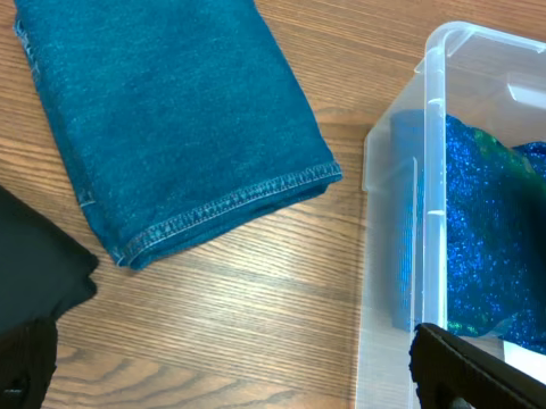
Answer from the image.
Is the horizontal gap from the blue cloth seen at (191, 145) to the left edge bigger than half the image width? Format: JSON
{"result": "no"}
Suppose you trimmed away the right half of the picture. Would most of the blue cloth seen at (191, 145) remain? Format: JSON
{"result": "yes"}
